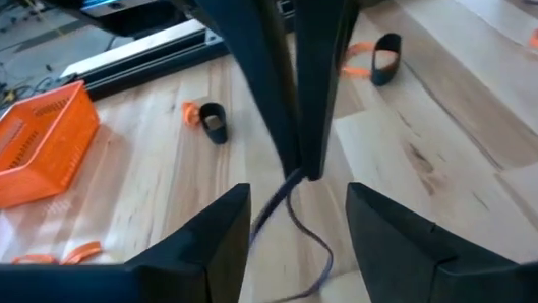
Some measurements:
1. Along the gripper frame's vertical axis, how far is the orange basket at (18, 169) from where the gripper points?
down: 7.7 centimeters
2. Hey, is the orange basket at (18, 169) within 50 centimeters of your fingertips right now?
yes
